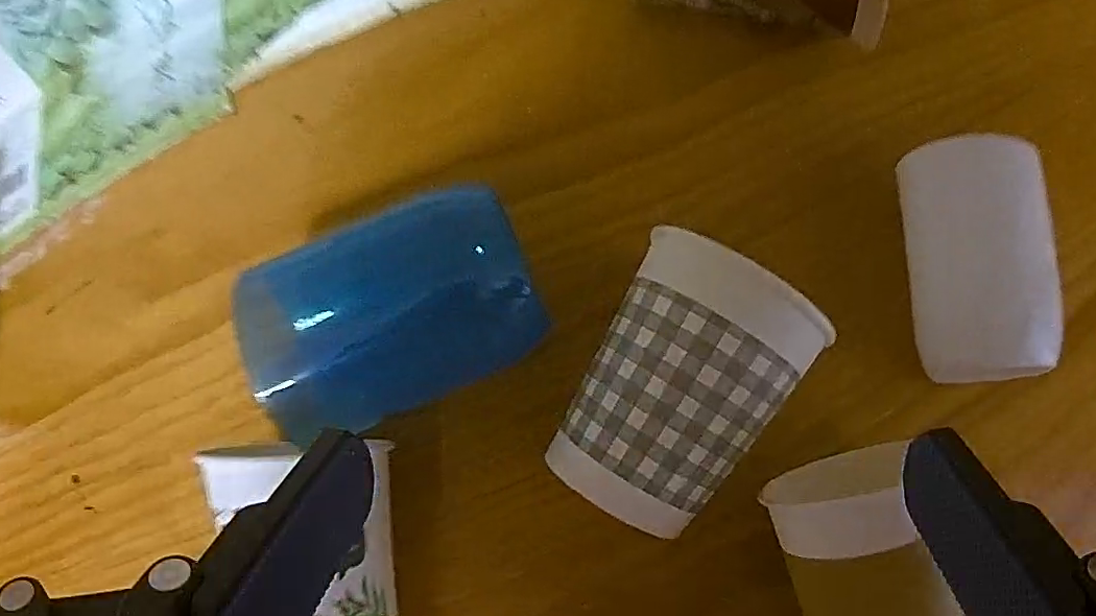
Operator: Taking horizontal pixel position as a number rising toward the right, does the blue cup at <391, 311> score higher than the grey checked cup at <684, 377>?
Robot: no
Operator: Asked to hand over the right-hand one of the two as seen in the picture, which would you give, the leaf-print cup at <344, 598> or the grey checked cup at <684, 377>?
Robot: the grey checked cup
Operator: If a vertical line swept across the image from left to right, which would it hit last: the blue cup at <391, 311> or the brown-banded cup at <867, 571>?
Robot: the brown-banded cup
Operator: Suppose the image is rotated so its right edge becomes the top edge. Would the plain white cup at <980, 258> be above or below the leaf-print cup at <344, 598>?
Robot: above
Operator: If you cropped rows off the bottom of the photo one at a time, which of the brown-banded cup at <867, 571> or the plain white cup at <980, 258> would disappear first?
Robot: the brown-banded cup
